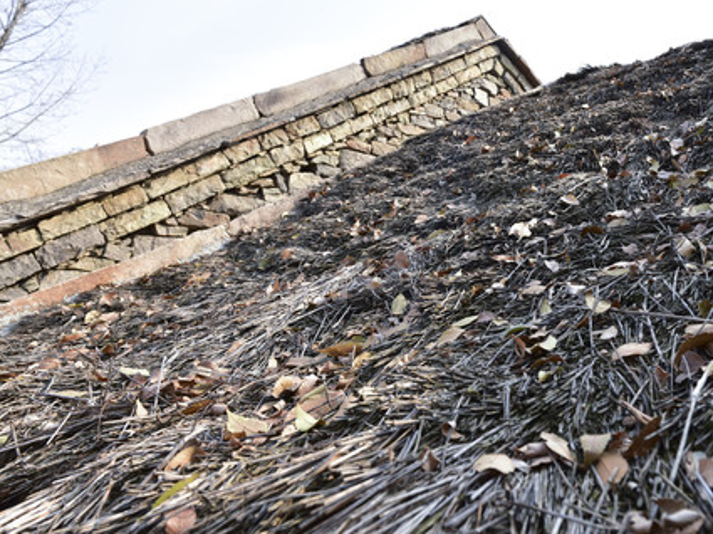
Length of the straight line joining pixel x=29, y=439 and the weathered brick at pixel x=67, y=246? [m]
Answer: 1.05 meters.
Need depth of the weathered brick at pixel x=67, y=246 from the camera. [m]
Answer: 1.88 meters.
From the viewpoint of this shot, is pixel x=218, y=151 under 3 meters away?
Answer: Yes.
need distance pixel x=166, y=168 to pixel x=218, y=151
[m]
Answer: 0.21 meters.
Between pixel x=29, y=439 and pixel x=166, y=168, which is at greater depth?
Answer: Pixel x=166, y=168.
